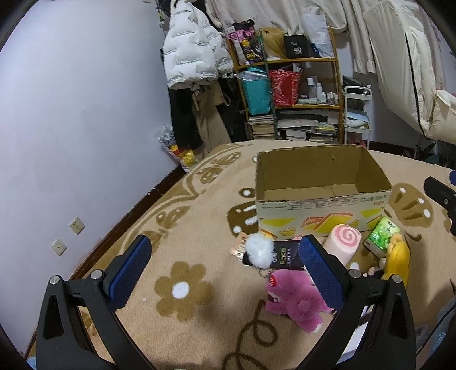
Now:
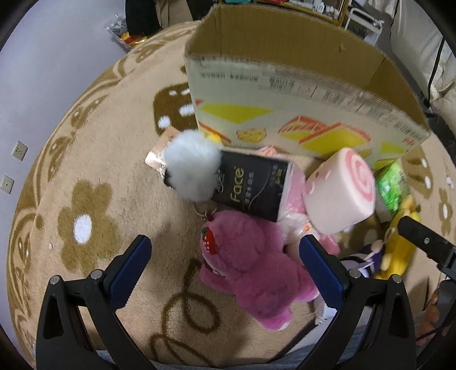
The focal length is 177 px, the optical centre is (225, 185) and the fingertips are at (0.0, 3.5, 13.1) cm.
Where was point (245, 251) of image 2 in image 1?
[291, 284]
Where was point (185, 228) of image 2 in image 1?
[255, 284]
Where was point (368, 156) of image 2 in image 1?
[359, 223]
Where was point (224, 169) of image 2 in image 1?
[275, 250]
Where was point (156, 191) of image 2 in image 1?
[237, 267]
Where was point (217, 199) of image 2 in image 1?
[273, 265]
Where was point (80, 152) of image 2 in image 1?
[176, 245]
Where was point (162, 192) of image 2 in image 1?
[240, 267]
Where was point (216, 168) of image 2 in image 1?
[271, 250]
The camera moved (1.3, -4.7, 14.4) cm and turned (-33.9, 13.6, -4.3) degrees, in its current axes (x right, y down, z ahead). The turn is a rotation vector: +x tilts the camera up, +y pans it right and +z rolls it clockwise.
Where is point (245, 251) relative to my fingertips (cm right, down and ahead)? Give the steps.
Same point in image 1: (291, 284)
Lens distortion: too large to triangulate
Depth: about 11.0 cm
Right of the camera: about 1.4 cm
Down from the camera: about 4.3 cm
From the fingertips = (right, down, depth) - fingertips = (1.4, 4.3, 11.0) - (0.0, 3.5, 13.1) = (1.4, 0.8, -2.1) cm
If I closed now, would that point be between the fingertips? yes
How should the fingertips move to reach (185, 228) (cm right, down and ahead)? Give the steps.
Same point in image 1: (255, 284)
Lens distortion: too large to triangulate
Depth: about 15.8 cm
Right of the camera: about -3.7 cm
Down from the camera: about 4.0 cm
From the fingertips = (right, down, depth) - fingertips = (-3.7, 4.0, 15.8) - (0.0, 3.5, 13.1) = (-3.7, 0.5, 2.7) cm
If I closed now, would that point be between the fingertips? no
